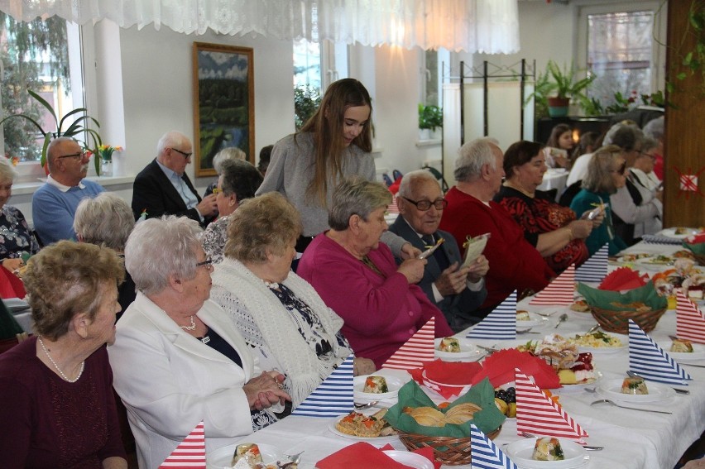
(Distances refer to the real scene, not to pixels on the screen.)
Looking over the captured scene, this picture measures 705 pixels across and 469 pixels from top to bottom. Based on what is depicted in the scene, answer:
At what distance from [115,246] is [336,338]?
3.55ft

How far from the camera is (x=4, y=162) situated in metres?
4.45

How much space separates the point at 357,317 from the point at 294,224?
0.51 metres

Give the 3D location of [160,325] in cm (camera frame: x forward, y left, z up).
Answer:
(225, 51, -24)

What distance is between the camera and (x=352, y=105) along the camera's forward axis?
381cm

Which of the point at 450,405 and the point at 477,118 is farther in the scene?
the point at 477,118

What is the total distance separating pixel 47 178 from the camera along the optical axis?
5215 mm

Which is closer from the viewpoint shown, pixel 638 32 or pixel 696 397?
pixel 696 397

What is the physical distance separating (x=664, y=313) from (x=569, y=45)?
30.4 ft

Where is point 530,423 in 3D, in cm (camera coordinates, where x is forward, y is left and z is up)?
(199, -42, -44)

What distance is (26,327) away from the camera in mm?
3439

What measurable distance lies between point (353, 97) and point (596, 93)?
8.77 metres

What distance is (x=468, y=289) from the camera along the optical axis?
396 centimetres

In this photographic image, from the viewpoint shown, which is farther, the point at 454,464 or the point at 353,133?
the point at 353,133

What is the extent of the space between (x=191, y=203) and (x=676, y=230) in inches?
124

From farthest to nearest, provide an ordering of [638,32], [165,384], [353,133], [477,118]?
[638,32], [477,118], [353,133], [165,384]

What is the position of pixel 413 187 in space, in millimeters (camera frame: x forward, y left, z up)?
(3812, -273, 212)

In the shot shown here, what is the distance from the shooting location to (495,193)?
434 centimetres

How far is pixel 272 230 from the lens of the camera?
8.84 ft

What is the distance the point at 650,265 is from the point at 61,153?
3.40 meters

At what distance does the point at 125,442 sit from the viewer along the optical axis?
8.68 feet

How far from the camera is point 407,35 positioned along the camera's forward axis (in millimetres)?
7059

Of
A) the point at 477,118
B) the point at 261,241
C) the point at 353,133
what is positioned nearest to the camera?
the point at 261,241
